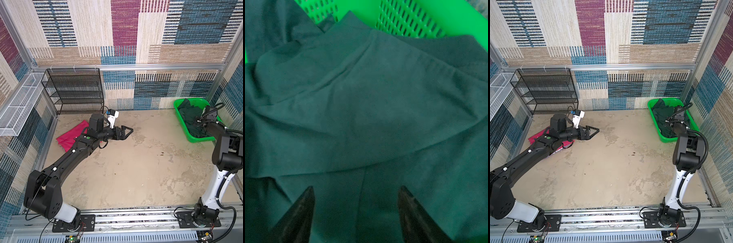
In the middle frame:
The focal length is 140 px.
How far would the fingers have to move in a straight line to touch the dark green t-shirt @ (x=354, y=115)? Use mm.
70 mm away.
